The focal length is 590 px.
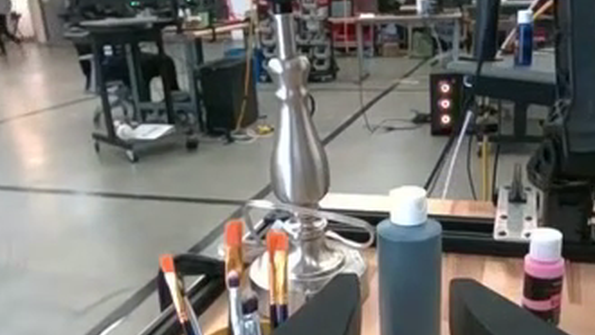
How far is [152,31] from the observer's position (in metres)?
4.264

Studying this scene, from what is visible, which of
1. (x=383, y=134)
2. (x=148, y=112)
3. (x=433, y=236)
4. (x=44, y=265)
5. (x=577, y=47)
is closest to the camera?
(x=433, y=236)

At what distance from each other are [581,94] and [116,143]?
4151mm

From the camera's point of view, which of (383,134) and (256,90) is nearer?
(383,134)

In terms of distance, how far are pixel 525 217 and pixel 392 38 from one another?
17.323ft

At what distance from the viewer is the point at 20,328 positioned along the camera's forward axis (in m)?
2.240

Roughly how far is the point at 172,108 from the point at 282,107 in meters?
4.344

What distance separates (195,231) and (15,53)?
4452 millimetres

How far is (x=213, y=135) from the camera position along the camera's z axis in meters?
4.779

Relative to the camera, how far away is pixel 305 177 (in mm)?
566

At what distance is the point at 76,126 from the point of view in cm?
536.1

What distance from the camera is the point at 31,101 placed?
19.238ft

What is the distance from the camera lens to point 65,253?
285.3cm

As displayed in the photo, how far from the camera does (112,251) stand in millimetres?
2831

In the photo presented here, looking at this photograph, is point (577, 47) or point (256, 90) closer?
point (577, 47)

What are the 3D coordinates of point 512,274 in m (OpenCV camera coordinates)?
(0.236, 0.118, 0.616)

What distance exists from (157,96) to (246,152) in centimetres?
108.6

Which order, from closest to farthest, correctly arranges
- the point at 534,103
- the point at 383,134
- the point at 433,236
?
the point at 433,236, the point at 534,103, the point at 383,134

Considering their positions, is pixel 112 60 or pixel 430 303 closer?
pixel 430 303

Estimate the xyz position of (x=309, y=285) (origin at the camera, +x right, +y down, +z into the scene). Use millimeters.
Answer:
(12, 116, 571)

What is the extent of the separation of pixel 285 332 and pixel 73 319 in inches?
94.69

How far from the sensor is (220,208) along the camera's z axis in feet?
10.752

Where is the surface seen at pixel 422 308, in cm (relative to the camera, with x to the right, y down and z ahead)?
(9.5, 10.8, 43.2)
